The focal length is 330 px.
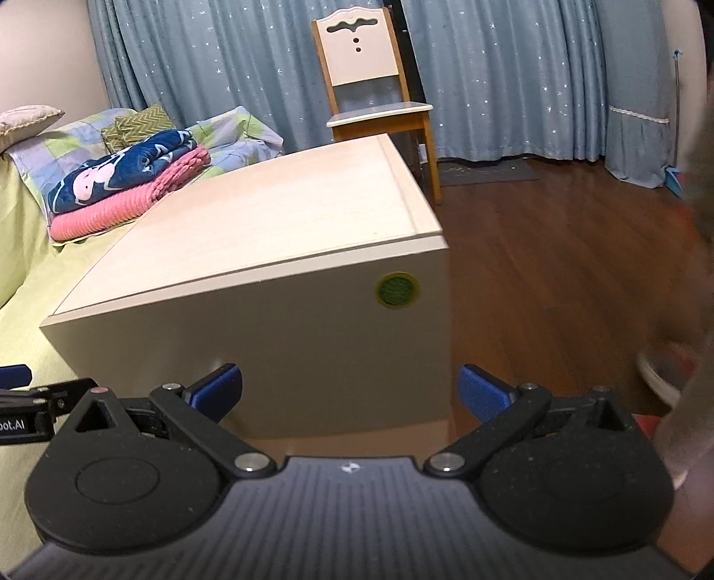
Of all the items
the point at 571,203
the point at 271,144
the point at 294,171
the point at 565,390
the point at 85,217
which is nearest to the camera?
the point at 294,171

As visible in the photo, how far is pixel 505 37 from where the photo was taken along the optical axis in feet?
3.810

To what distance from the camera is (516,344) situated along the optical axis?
664 mm

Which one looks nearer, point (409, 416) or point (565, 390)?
point (409, 416)

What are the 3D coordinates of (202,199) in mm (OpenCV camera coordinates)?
(-187, -109, 388)

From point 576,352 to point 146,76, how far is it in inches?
80.81

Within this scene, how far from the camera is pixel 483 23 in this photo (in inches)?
43.83

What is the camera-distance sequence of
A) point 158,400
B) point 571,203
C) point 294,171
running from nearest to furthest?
1. point 158,400
2. point 294,171
3. point 571,203

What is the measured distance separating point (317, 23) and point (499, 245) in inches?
48.15

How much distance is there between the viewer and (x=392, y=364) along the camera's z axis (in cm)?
22.6

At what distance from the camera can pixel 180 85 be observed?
1.300 meters

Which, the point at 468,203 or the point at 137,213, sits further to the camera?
the point at 468,203

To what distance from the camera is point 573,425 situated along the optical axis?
0.065 m

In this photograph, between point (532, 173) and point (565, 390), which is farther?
point (532, 173)

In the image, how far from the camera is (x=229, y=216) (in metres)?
0.300

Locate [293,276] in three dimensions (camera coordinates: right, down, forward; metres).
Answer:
(-0.031, -0.004, 0.187)

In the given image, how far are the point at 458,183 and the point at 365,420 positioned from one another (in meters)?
1.372

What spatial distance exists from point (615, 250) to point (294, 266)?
1.097m

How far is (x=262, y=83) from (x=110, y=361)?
1.535 m

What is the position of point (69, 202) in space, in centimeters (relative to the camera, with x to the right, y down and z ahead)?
(-83.8, -24.4, 71.3)

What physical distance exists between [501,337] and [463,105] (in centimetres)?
121.8

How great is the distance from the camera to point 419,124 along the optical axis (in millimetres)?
1096

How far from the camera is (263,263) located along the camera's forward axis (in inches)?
8.04
